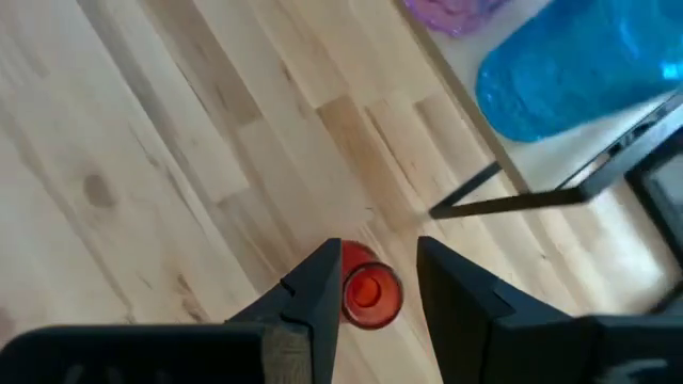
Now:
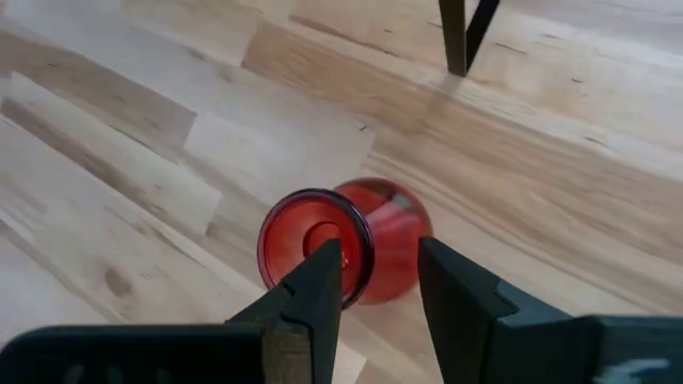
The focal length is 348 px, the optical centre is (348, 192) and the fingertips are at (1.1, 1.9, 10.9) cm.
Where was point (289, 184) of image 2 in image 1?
[303, 208]
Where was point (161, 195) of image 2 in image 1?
[193, 150]
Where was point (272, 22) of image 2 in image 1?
[354, 102]
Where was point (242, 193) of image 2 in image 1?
[265, 193]
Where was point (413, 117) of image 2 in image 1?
[398, 222]
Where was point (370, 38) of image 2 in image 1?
[402, 161]
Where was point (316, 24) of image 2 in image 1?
[378, 125]
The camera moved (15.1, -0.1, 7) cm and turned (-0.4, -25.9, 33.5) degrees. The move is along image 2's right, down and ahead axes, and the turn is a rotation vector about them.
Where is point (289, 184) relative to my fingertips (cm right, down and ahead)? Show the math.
Same point in image 1: (303, 208)
Lens distortion: small
Without the rotation = (303, 208) rotated by (0.4, 25.9, -33.5) degrees = (472, 183)
Shift in x = 472 - 289 = 183 px
Pixels from centre = 472 - 348 = 124 px
Depth = (focal length · move right - pixels from centre · move ahead) / shift = (348 · 15.1 - 124 · 7) / 183 = (5254.8 - 868) / 183 = 4386.8 / 183 = 24.0 cm
Right of the camera = (x - centre x) · depth / focal length = (289 - 348) · 24.0 / 348 = -4.1 cm
Down from the camera = (y - centre y) · depth / focal length = (184 - 192) · 24.0 / 348 = -0.6 cm
From the fingertips = (right, down, depth) - fingertips = (-4.1, -0.6, 24.0) - (1.1, 1.9, 10.9) = (-5.2, -2.5, 13.1) cm
Between the fingers? no
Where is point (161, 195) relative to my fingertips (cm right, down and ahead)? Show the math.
Same point in image 1: (193, 150)
Lens distortion: small
Without the rotation = (193, 150) rotated by (0.4, 25.9, -33.5) degrees = (353, 193)
Shift in x = 353 - 161 = 192 px
Pixels from centre = 353 - 348 = 5 px
Depth = (focal length · move right - pixels from centre · move ahead) / shift = (348 · 15.1 - 5 · 7) / 192 = (5254.8 - 35) / 192 = 5219.8 / 192 = 27.2 cm
Right of the camera ≈ -14.8 cm
Down from the camera ≈ 0.3 cm
From the fingertips = (right, down, depth) - fingertips = (-14.8, 0.3, 27.2) - (1.1, 1.9, 10.9) = (-15.9, -1.6, 16.3) cm
Between the fingers? no
